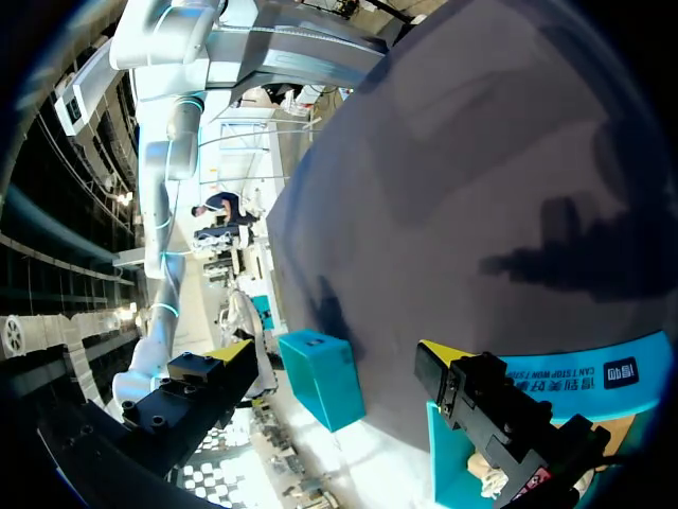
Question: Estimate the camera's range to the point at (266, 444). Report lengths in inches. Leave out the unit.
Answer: 243.2

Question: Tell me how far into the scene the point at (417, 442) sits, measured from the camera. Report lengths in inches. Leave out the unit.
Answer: 16.7

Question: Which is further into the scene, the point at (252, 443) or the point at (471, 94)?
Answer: point at (252, 443)

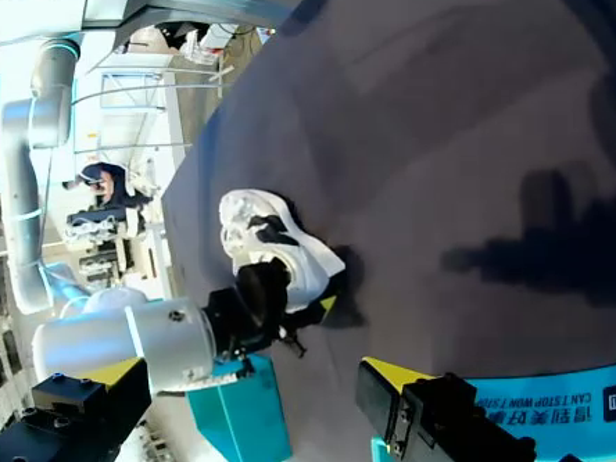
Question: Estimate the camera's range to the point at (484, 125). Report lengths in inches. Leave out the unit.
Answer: 10.4

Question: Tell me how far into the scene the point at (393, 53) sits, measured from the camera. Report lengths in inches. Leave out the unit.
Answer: 13.0

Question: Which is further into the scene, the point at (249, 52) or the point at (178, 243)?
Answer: point at (249, 52)

